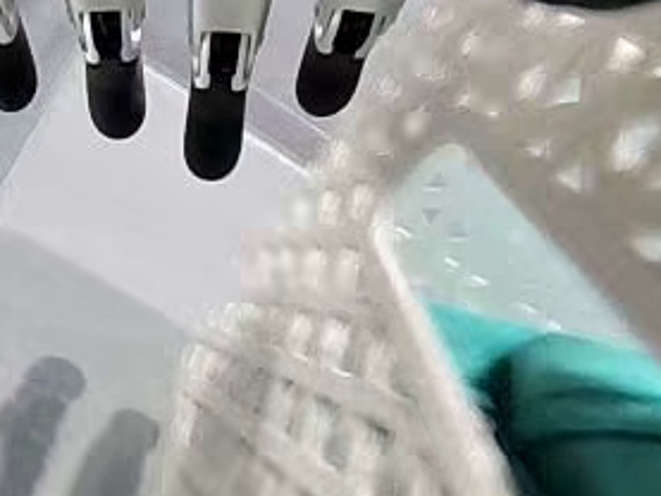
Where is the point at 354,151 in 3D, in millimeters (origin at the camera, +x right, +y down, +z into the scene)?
(6, -26, 207)

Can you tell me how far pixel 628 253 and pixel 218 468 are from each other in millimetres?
91

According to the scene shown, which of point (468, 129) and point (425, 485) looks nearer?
point (425, 485)

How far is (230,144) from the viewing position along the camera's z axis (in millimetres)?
167

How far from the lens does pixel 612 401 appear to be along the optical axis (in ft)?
0.450

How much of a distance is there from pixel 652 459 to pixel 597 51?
0.065 metres

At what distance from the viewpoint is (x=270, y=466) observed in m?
0.144

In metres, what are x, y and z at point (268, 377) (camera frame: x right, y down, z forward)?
(-0.014, 0.028, 0.163)

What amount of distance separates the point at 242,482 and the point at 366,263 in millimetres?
51

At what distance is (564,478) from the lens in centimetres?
12.9

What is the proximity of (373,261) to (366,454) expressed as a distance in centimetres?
4.6

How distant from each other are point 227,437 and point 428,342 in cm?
5.8

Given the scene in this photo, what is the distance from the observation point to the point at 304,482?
0.431 feet

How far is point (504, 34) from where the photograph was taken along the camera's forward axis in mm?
164

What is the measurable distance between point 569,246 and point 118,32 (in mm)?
91

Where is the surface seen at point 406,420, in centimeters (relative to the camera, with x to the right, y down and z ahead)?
(1.1, 2.6, 11.7)

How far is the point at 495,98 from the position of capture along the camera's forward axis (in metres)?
0.159

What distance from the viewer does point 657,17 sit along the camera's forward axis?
4.91 inches

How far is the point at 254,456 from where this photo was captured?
0.492 ft
